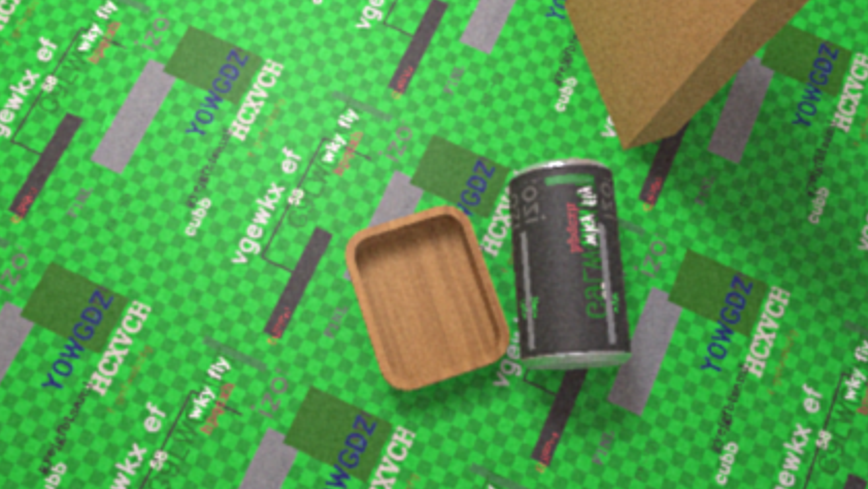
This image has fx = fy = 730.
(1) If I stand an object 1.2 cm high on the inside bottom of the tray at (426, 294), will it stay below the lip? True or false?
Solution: true
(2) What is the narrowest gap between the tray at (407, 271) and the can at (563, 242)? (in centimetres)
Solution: 0.5 cm
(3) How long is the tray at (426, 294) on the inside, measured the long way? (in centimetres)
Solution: 9.4 cm
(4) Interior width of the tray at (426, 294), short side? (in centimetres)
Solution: 7.2 cm
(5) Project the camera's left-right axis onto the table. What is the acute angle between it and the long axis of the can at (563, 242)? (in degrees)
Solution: 87 deg
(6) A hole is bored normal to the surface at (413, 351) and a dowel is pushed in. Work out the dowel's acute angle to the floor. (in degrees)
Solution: 90 deg
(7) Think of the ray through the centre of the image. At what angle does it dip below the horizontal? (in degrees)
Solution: 76 deg
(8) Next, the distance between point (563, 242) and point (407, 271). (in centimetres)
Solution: 10.8 cm
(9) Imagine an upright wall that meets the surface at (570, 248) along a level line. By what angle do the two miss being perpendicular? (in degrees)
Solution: 10 deg
